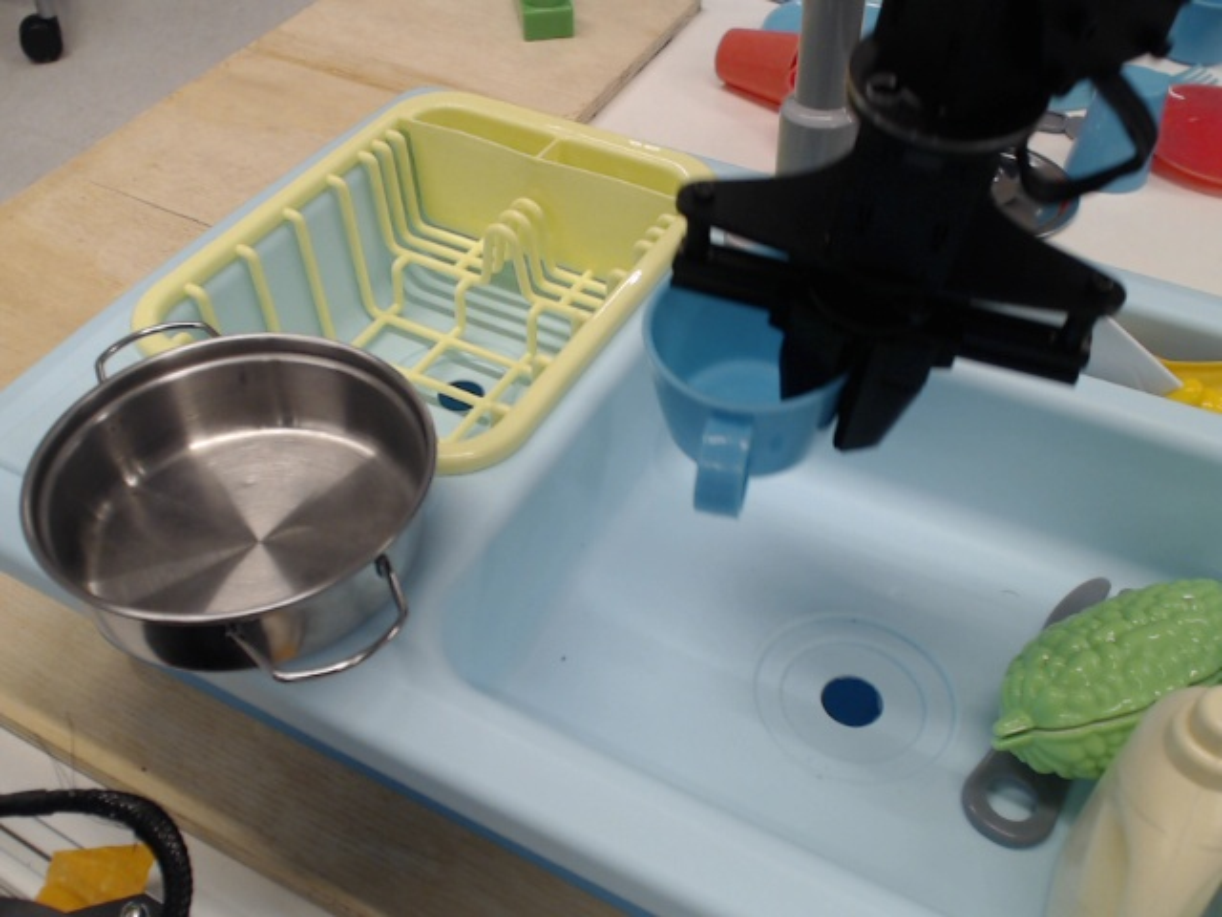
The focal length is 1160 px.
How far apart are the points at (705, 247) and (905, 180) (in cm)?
5.9
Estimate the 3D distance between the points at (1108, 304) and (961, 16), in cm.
8.5
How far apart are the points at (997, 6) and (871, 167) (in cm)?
4.6
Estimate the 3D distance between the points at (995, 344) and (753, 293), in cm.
6.0
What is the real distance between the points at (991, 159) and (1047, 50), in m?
0.030
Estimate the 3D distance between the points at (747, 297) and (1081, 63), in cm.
9.9
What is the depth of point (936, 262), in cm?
25.7
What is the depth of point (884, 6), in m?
0.224
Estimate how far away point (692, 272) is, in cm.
28.9
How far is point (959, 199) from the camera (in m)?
0.242
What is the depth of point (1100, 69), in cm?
21.8
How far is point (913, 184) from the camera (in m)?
0.242
